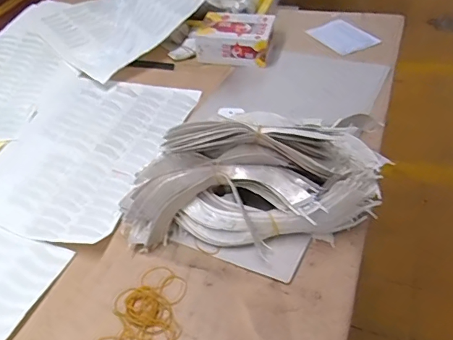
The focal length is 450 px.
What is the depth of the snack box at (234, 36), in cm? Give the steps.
Opposite edges: (194, 35), (271, 39)
True size: about 17.4 cm
Size in the image = sqrt((271 - 194)^2 + (39 - 35)^2) = 77 px
Distance = focal length * true size / size in the image = 450 * 17.4 / 77 = 101.7 cm
